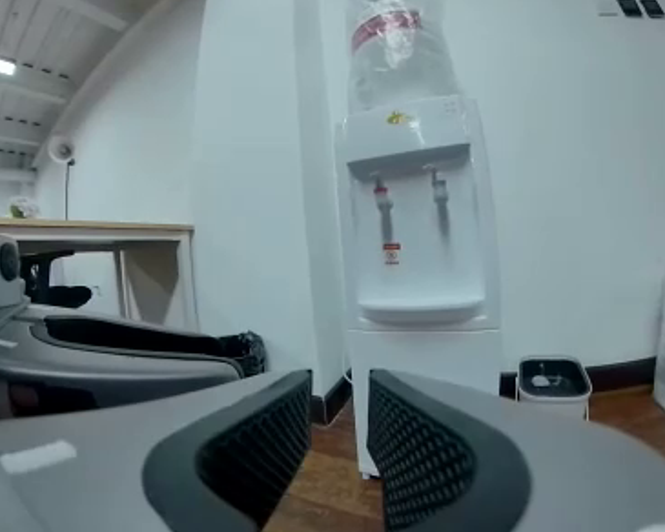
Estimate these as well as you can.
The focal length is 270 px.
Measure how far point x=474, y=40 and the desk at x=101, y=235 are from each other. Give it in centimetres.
about 160 cm
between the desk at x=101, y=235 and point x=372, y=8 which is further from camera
the desk at x=101, y=235
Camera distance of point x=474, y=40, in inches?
about 28 in
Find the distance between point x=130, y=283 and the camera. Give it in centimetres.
about 162 cm
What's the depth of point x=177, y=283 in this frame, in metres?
about 1.37 m
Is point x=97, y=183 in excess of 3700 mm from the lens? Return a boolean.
false
